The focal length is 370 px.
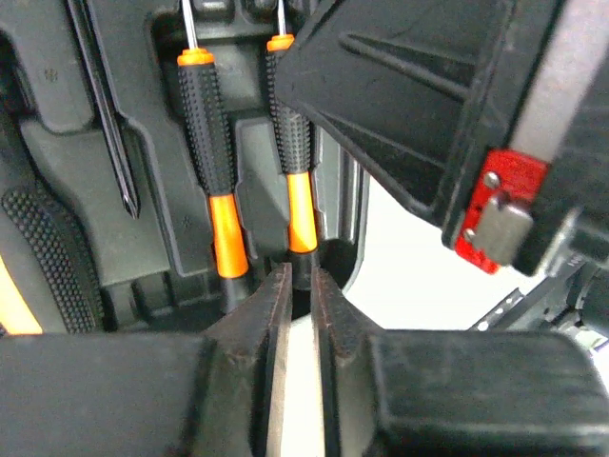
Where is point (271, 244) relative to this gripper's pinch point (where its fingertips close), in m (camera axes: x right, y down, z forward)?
(-0.010, -0.012, -0.010)

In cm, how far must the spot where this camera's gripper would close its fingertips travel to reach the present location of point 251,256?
2.2

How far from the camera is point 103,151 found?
10.9 centimetres

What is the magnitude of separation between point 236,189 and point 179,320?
63 millimetres

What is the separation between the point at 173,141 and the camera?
114 millimetres

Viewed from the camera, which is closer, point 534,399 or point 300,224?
point 534,399

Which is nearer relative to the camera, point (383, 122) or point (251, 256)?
point (383, 122)

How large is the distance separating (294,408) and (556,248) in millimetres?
198

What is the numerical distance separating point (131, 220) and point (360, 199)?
8.2cm

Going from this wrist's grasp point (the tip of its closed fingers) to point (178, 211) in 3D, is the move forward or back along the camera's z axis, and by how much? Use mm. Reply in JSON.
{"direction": "back", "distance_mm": 26}

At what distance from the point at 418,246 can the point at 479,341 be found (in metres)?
0.179

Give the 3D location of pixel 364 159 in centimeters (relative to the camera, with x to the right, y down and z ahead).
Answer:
(1.4, -1.7, 8.9)

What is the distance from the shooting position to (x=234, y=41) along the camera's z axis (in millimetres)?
116

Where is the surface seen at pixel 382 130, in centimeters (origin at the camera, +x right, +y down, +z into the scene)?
(1.8, -2.3, 8.7)

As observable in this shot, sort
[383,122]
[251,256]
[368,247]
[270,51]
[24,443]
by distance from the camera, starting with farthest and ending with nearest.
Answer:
[368,247] → [251,256] → [270,51] → [383,122] → [24,443]

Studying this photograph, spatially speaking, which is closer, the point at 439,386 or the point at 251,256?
the point at 439,386

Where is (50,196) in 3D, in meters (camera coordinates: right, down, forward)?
(-0.073, -0.010, 0.106)

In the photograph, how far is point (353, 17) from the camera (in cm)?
8.5

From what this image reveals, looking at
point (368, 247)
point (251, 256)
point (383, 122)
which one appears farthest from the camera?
point (368, 247)

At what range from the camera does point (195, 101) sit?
110mm

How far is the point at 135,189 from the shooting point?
0.118 metres

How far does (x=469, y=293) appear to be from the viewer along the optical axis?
24.0cm

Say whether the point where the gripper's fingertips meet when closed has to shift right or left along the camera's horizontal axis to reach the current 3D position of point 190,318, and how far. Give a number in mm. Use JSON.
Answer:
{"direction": "left", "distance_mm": 45}

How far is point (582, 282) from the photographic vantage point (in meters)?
0.263

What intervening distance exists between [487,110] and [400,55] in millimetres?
34

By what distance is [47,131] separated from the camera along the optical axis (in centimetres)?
9.9

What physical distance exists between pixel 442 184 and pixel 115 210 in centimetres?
10.1
